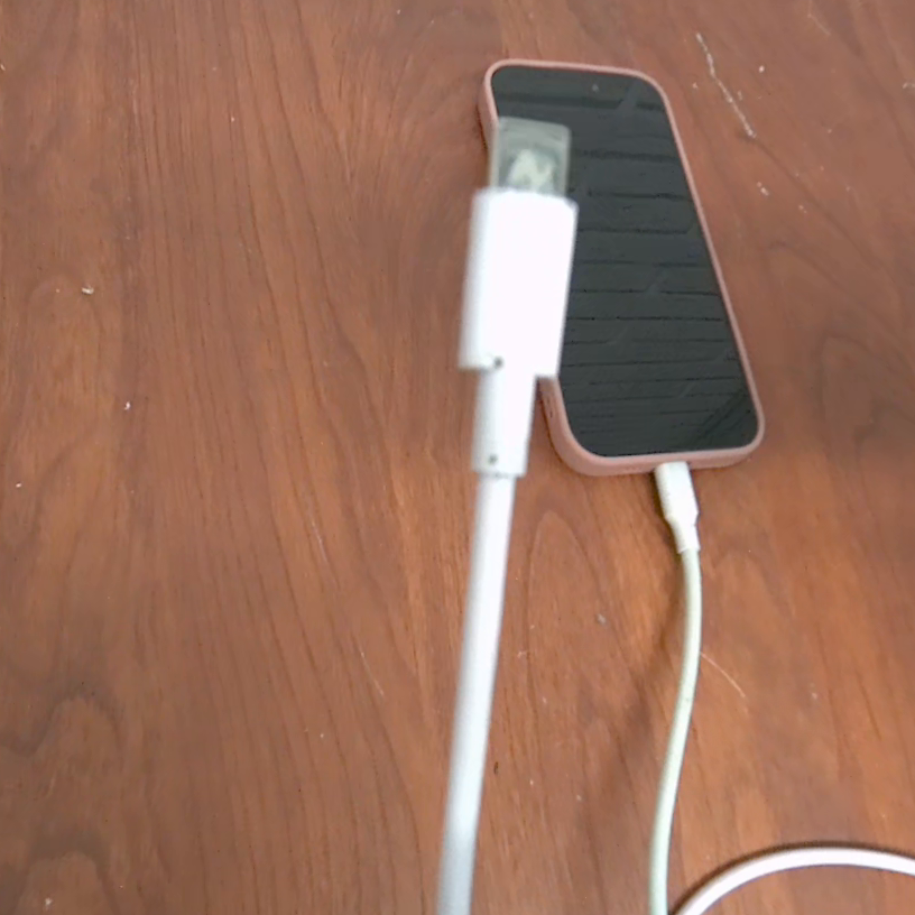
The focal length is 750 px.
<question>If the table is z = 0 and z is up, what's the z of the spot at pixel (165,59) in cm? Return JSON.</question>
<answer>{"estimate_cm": 0.0}</answer>
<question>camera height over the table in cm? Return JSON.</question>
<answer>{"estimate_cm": 19.8}</answer>
